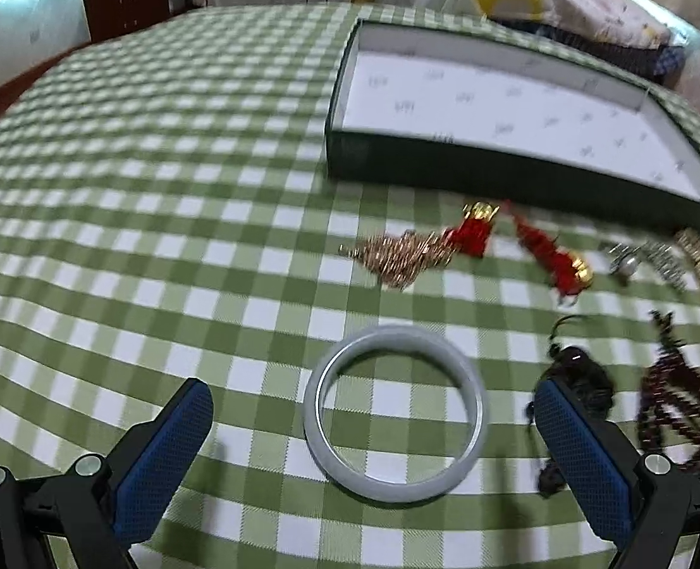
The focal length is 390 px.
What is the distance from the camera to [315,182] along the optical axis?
21.5 cm

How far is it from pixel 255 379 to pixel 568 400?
0.112m

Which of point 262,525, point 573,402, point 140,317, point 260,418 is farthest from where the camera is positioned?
point 140,317

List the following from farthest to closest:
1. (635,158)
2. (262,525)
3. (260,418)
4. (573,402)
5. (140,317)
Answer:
(635,158), (140,317), (260,418), (262,525), (573,402)

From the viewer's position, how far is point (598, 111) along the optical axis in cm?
30.7

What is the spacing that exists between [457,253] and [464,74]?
0.224m

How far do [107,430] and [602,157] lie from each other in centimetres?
36.5

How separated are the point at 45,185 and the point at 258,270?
19.5 centimetres

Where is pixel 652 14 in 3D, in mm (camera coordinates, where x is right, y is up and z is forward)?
(1241, 1129, 949)

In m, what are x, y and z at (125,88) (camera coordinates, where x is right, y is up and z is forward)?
(-0.218, 0.183, 0.293)

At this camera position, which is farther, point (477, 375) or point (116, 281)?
point (116, 281)

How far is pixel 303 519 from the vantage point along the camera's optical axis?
11.7 cm

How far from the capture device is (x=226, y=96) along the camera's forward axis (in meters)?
0.274

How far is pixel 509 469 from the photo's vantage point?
0.422 ft

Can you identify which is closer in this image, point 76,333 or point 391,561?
point 391,561

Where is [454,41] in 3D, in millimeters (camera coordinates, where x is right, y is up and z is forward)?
(96, 232, 311)

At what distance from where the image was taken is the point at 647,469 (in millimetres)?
59

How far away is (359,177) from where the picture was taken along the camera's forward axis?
0.696 feet

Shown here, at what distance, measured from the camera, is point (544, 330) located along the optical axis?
0.165m

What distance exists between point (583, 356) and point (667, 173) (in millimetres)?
256

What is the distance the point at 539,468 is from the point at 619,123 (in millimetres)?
351

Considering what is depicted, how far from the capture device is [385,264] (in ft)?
0.592

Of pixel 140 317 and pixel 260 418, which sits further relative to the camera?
pixel 140 317
